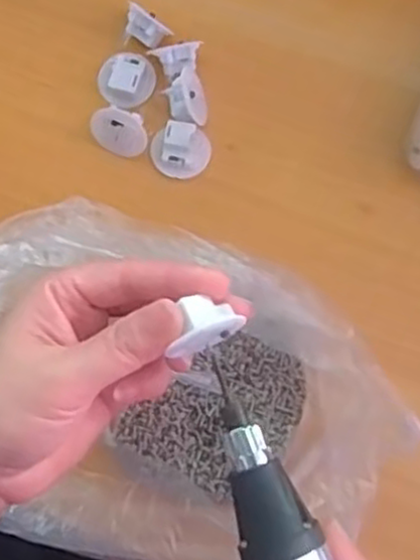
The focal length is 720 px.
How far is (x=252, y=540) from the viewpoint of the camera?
10.62 inches

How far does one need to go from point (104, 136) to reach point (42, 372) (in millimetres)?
163

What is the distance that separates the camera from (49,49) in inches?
16.39

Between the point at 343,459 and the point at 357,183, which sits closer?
the point at 343,459

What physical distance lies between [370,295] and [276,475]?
6.21 inches

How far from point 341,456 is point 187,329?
11.3 centimetres

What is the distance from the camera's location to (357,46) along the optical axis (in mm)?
422

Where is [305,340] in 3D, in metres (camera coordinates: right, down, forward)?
(0.043, 0.028, 0.347)

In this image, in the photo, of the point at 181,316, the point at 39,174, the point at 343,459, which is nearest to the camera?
the point at 181,316

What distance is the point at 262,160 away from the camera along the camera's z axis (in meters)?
0.409

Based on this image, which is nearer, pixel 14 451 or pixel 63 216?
pixel 14 451

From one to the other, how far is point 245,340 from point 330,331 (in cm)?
4.7

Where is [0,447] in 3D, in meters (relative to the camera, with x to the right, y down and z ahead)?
(-0.078, 0.062, 0.268)

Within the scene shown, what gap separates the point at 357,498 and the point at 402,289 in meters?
0.121

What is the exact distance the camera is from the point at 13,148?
0.402 metres

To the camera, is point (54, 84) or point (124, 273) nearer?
point (124, 273)

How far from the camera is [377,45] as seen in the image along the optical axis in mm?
421

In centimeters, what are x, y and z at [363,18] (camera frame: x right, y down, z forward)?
(9.1, -15.6, 43.1)

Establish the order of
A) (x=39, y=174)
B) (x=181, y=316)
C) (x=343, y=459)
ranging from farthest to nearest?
1. (x=39, y=174)
2. (x=343, y=459)
3. (x=181, y=316)

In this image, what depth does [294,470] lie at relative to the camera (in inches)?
14.08

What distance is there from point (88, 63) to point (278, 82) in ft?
0.370

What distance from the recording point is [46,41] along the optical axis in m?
0.417

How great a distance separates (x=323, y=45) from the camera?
0.425 metres
